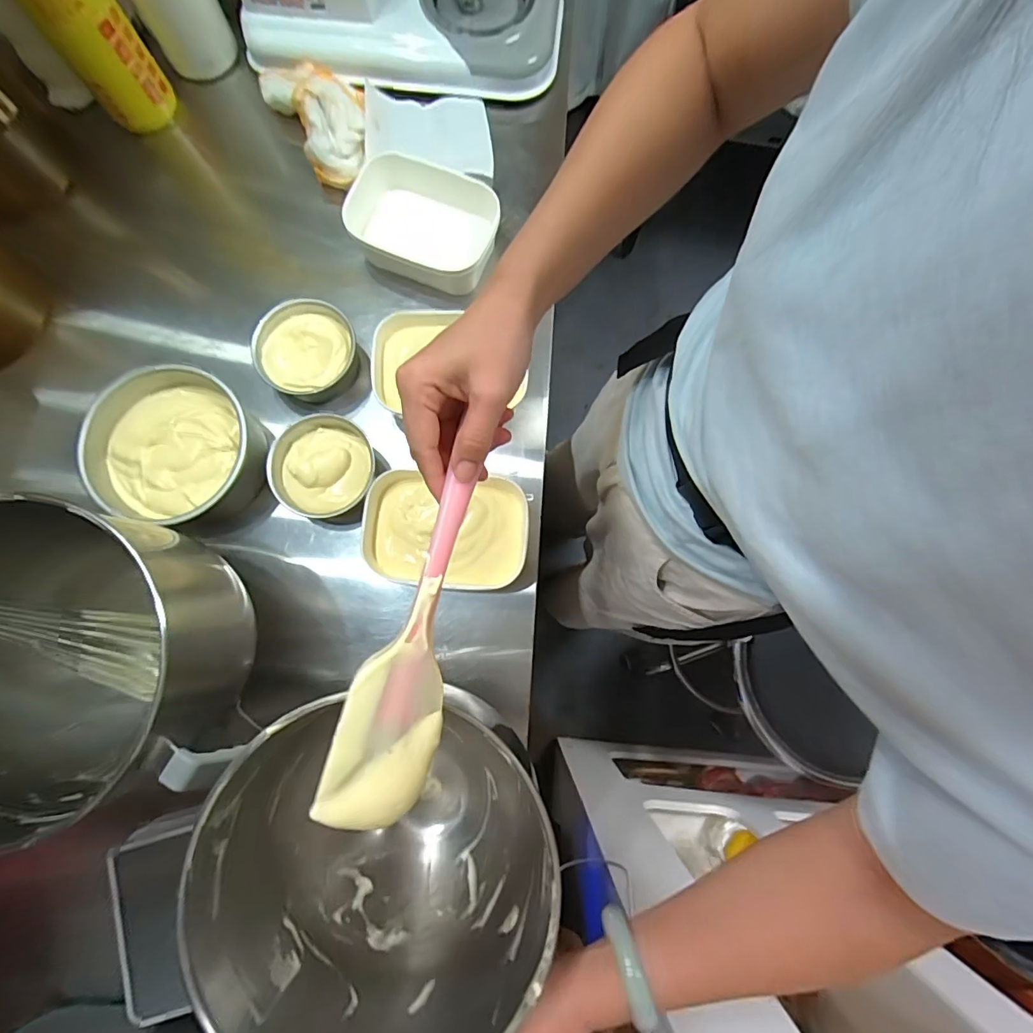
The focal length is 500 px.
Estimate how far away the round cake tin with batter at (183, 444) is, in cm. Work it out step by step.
Endpoints: (76, 447), (268, 447)
Real size ~ 19.9 cm
Size in the image = 268 - 76 = 192 px
Depth = focal length * real size / size in the image = 500 * 19.9 / 192 = 51.8 cm
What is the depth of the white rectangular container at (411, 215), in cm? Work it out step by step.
Endpoints: (347, 192), (494, 248)
Real size ~ 18.5 cm
Size in the image = sqrt((494 - 347)**2 + (248 - 192)**2) = 157 px
Depth = focal length * real size / size in the image = 500 * 18.5 / 157 = 58.9 cm
